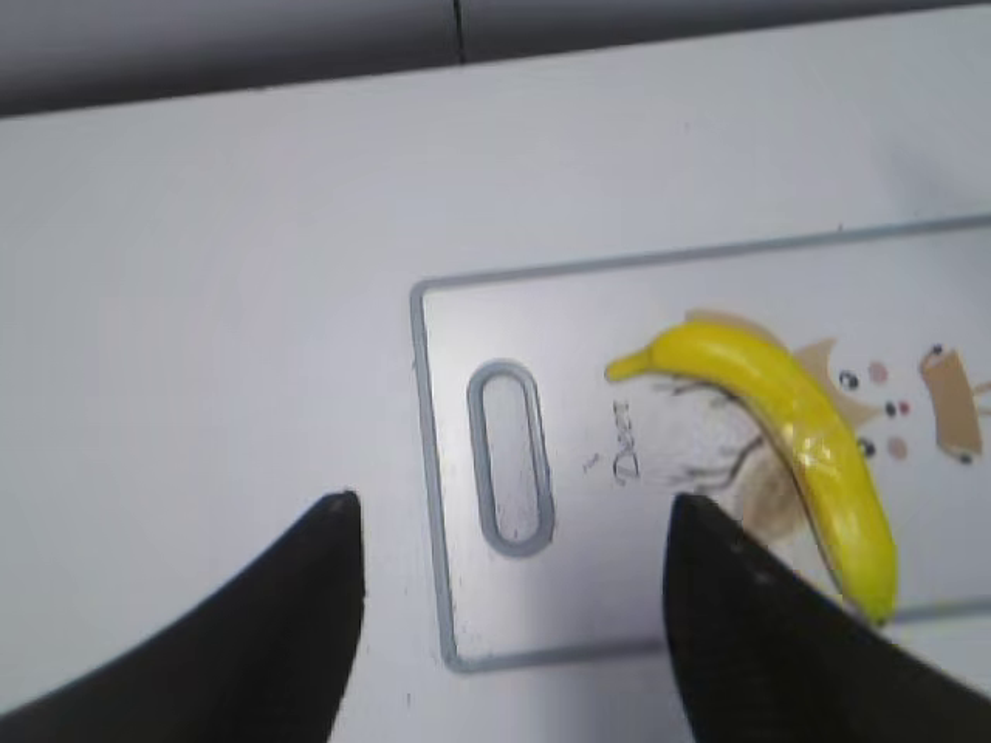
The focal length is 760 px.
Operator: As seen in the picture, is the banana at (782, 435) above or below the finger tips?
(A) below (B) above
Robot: B
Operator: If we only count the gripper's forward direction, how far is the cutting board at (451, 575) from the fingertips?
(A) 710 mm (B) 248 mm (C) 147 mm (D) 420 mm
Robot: B
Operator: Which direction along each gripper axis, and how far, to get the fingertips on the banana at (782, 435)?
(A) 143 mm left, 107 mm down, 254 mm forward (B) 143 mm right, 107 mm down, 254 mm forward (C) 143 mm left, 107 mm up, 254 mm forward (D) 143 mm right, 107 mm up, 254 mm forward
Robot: B
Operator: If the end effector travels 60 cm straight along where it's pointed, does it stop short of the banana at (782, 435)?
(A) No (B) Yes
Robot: A
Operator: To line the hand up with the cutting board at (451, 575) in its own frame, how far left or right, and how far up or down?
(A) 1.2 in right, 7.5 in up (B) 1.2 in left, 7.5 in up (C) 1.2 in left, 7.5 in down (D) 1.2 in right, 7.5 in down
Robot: C
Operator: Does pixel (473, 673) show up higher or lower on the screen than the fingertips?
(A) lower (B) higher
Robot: A
